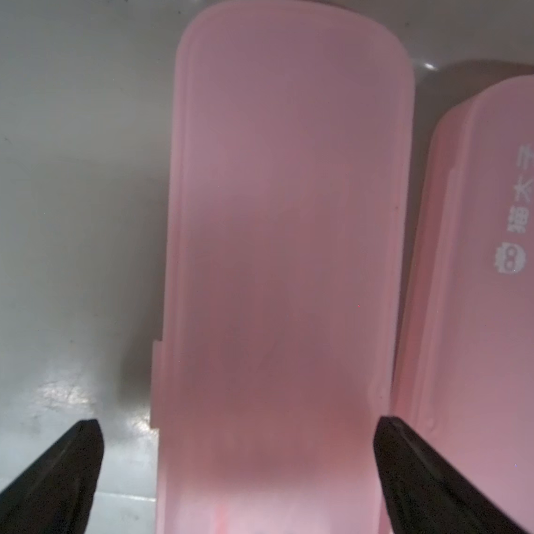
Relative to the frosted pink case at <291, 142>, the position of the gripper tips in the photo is lower.
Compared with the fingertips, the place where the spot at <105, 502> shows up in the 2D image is lower.
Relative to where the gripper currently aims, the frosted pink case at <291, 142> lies 1 inch right and 3 inches up.
